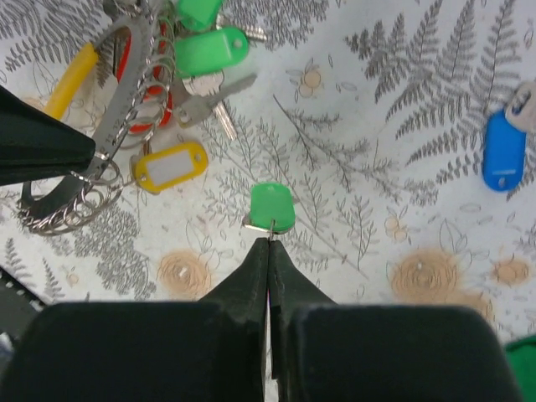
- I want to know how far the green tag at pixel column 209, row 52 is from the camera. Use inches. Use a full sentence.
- The range from the camera to the green tag at pixel column 209, row 52 is 7.4 in.
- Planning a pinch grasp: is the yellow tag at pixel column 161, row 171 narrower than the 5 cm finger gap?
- yep
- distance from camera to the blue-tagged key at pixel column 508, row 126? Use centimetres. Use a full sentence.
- In this image, the depth of the blue-tagged key at pixel column 508, row 126 is roughly 18.7 cm.
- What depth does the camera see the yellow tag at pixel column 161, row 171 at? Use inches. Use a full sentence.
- The camera is separated from the yellow tag at pixel column 161, row 171 by 7.6 in.
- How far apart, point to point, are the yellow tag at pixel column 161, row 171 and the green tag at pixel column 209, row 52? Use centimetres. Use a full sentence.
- The 3D distance between the yellow tag at pixel column 161, row 171 and the green tag at pixel column 209, row 52 comes to 7.5 cm.
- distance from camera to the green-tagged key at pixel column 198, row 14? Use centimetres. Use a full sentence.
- The z-distance from the camera to the green-tagged key at pixel column 198, row 14 is 18.6 cm.
